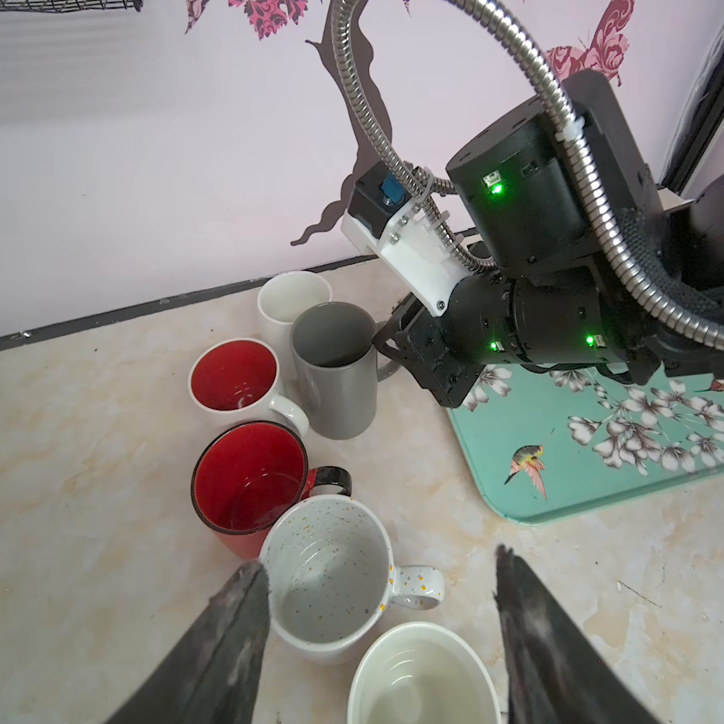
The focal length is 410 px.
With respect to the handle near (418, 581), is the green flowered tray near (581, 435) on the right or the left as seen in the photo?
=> right
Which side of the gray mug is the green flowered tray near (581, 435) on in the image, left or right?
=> right
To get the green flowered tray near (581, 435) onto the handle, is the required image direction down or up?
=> down
